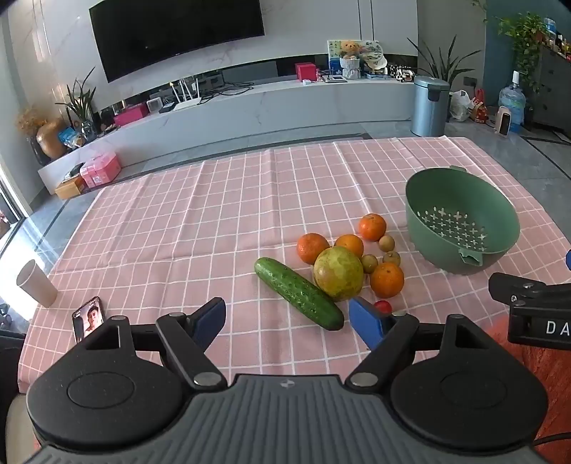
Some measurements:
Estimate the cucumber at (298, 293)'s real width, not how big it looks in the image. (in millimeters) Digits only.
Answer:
37
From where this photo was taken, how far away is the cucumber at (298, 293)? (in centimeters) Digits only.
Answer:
31.8
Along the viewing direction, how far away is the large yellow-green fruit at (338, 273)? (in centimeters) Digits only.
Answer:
30.7
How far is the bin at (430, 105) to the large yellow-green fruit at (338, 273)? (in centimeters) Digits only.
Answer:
158.3
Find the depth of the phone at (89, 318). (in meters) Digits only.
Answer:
0.343
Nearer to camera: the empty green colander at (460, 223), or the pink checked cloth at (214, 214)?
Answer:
empty green colander
